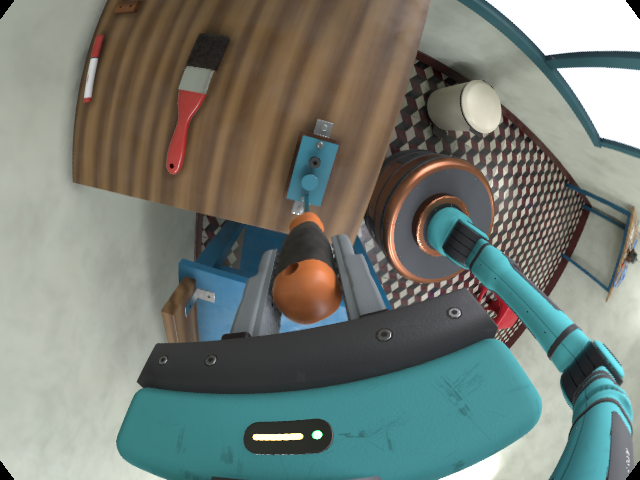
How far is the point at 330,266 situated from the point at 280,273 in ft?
0.081

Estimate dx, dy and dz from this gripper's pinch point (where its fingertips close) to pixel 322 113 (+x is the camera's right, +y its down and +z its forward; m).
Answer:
(0.012, -0.186, 0.141)

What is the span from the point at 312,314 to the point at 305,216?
0.090 meters

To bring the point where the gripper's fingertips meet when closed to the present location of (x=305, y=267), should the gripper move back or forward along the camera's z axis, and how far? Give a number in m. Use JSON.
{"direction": "back", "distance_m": 0.048}

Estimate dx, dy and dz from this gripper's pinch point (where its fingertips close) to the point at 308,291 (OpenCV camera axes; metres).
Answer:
(0.003, 0.012, -0.053)

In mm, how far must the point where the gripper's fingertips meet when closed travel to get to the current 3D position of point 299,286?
54

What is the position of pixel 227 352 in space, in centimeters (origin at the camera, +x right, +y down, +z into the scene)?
(-2.8, 3.3, 6.0)

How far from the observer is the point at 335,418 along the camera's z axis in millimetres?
38

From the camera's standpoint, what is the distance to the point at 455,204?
79.2cm

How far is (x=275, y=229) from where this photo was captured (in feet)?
1.196

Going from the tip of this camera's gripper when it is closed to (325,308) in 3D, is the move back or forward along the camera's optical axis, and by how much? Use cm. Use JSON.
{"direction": "back", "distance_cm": 4.8}

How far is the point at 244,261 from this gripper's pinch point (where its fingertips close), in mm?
1177

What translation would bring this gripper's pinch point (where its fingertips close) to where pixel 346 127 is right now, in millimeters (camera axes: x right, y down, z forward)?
(46, -169, 152)

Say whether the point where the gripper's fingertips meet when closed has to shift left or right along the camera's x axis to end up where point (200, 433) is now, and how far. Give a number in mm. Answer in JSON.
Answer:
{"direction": "left", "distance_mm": 19}

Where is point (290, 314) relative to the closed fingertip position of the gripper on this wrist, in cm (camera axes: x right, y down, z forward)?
(-0.6, 2.5, -4.7)

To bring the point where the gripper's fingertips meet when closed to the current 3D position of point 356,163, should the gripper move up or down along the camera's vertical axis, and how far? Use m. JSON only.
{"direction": "up", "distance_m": 0.122}

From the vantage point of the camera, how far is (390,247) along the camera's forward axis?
912 mm

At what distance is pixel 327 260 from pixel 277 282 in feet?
0.090

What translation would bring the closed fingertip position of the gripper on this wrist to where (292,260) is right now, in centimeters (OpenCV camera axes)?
(-0.6, 0.0, -3.7)

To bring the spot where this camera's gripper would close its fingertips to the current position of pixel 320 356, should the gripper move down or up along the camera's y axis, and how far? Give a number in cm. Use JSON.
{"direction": "down", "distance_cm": 1.9}
